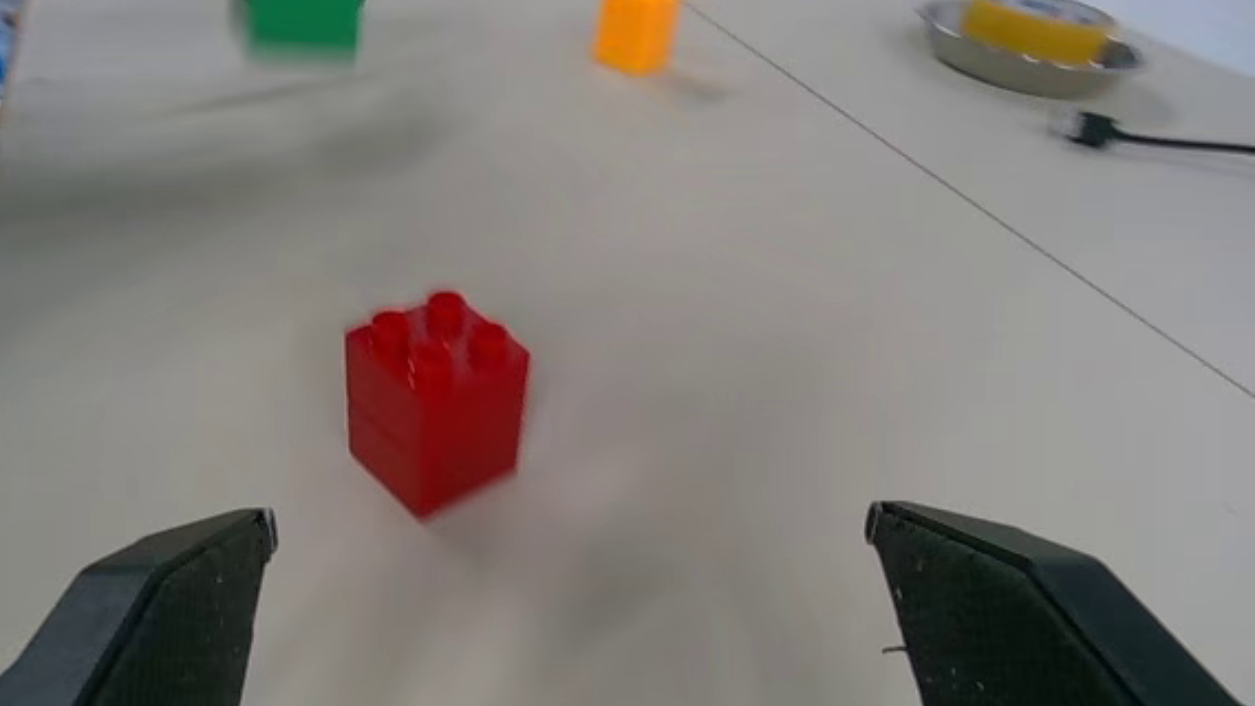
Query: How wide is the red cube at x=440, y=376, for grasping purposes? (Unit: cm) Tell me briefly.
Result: roughly 4.1 centimetres
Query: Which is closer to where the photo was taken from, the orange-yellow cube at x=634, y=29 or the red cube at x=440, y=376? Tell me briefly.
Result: That's the red cube.
